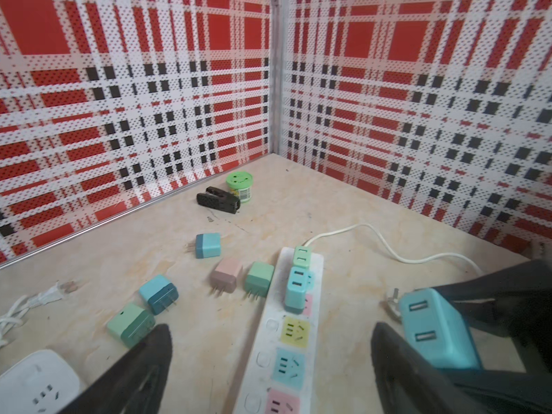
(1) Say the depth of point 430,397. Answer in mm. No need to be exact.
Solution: 63
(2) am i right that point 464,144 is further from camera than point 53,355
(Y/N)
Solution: Y
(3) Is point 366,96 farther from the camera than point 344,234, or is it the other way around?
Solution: point 366,96
